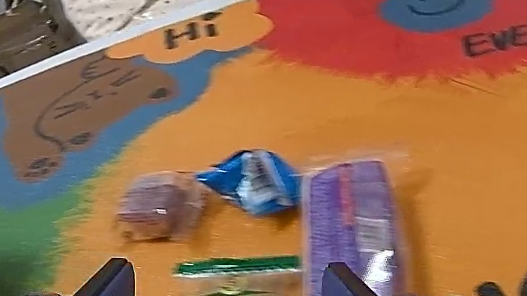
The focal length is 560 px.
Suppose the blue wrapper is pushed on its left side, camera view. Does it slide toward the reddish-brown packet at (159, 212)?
no
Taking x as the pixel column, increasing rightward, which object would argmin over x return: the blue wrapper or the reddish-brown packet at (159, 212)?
the reddish-brown packet
